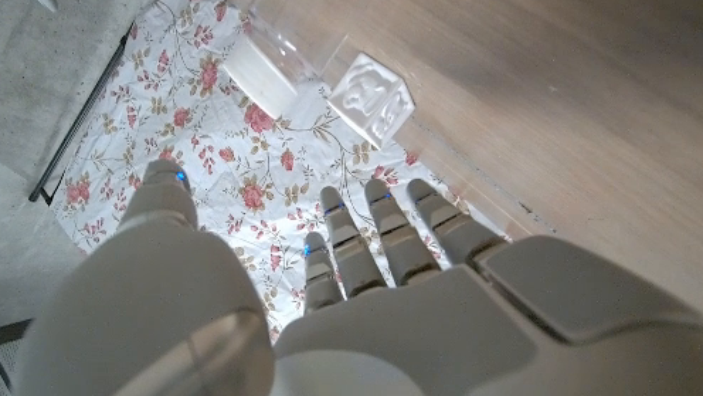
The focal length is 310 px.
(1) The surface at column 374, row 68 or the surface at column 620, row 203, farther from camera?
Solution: Farther: the surface at column 374, row 68
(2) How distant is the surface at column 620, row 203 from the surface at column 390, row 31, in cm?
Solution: Straight line: 16.0 centimetres.
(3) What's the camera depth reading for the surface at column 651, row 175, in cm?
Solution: That's 14.9 centimetres.
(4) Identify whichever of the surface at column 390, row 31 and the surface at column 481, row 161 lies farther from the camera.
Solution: That's the surface at column 481, row 161.
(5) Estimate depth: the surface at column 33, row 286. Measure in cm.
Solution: 113.5 centimetres, roughly.
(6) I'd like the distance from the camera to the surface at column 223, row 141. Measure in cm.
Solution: 75.9 centimetres or so.
